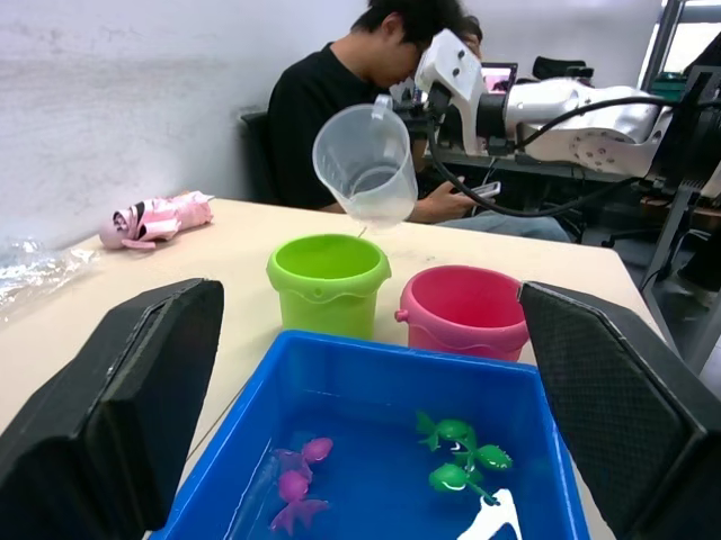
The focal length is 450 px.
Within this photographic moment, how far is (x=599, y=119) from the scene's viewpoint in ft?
1.091

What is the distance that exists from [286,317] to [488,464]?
0.216 metres

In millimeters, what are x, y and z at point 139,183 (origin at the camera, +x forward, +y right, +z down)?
(758, -374, -148)

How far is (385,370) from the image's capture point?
0.317 m

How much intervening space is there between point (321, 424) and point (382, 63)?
85.6 cm

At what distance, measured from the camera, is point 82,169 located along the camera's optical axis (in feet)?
2.173

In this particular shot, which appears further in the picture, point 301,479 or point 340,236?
point 340,236

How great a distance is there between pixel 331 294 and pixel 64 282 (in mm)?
378

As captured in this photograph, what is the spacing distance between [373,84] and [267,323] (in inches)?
29.33

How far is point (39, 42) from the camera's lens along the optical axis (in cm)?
58.9

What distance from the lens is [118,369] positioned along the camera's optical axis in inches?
2.41

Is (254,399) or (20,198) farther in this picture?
(20,198)

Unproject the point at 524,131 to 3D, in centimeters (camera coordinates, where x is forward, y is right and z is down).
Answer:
(36.7, 14.0, -11.6)

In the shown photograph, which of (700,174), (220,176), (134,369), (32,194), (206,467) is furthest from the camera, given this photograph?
(220,176)

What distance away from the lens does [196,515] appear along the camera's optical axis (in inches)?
8.46

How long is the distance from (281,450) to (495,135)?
12.10 inches

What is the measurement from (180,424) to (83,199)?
0.723m

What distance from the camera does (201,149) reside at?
2.858 feet

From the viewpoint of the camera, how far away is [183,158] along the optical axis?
83.5 centimetres

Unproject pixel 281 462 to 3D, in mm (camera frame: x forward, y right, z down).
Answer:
(294, -50, 129)

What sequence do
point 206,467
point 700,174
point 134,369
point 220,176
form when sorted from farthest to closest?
point 220,176, point 700,174, point 206,467, point 134,369

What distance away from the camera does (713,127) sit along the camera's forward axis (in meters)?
0.295

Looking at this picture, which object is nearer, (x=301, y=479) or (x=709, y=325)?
(x=301, y=479)
